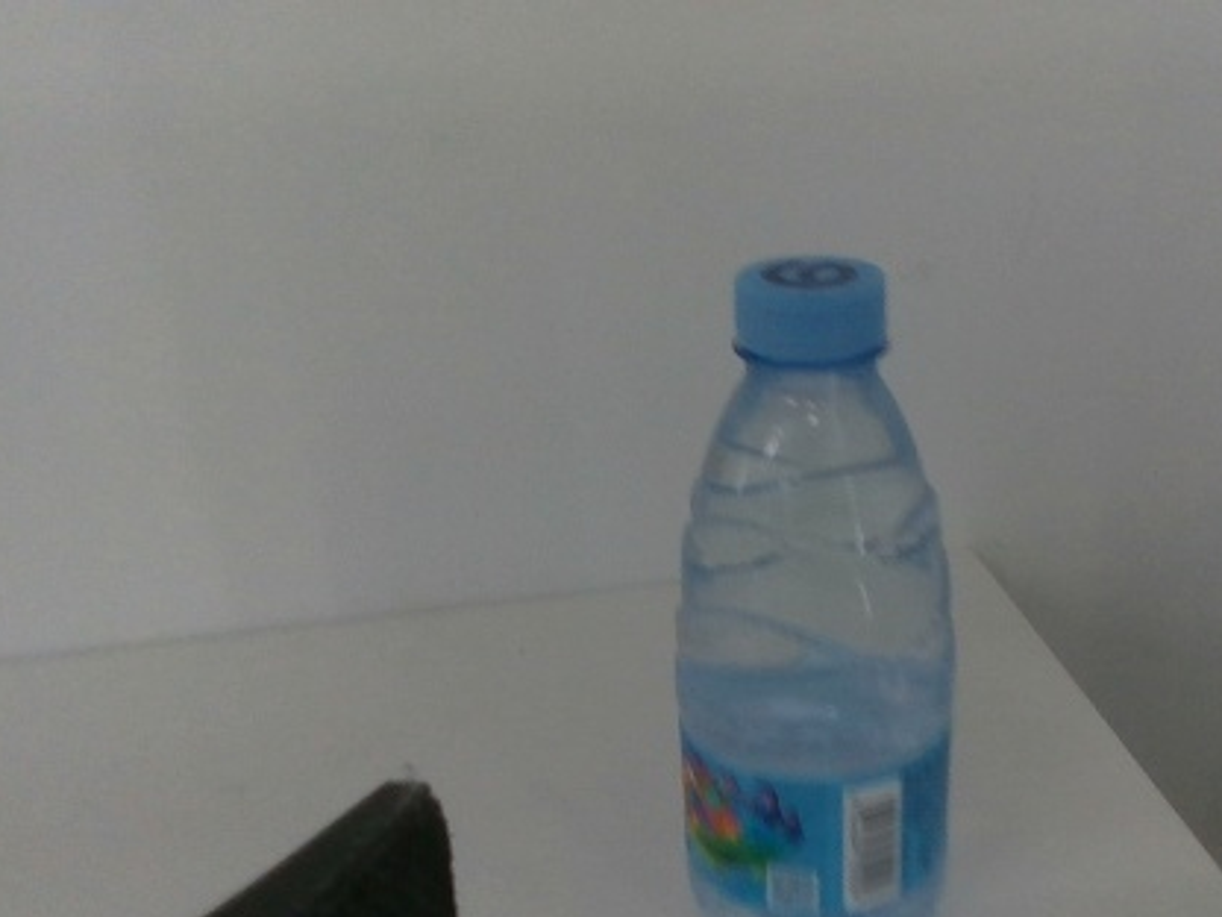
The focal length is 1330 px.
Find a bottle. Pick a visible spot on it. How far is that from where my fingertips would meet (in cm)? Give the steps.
Where the fingertips would meet: pixel (857, 880), depth ≈ 11.9 cm
Bottle: pixel (815, 665), depth ≈ 27.2 cm
Forward = object depth − fingertip depth = 27.2 − 11.9 = 15.3 cm
Right of the fingertips ≈ 0.0 cm
Down from the fingertips ≈ -0.3 cm
Distance = √(forward² + right² + down²) = √(15.3² + 0.0² + (-0.3)²) = 15.3 cm
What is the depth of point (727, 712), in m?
0.282
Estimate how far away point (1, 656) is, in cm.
46.0
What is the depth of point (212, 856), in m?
0.358
